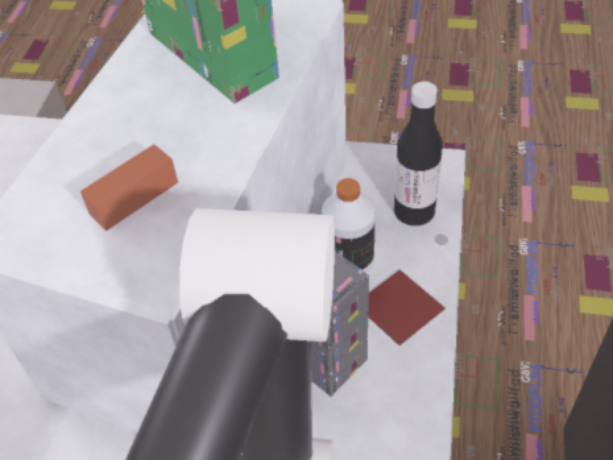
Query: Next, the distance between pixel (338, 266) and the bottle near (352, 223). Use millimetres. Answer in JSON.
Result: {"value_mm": 140}
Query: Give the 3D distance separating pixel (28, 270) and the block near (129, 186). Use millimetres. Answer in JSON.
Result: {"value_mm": 126}
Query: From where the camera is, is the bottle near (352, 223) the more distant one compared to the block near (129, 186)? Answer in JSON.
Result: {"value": true}
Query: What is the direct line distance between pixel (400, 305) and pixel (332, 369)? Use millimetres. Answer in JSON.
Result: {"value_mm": 166}
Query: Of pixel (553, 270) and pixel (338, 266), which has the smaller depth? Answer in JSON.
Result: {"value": "pixel (338, 266)"}
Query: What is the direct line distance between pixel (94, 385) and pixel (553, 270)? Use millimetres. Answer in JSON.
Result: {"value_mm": 1567}
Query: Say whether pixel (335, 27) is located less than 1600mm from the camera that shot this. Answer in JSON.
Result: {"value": true}
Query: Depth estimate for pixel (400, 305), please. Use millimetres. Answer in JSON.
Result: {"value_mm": 1052}
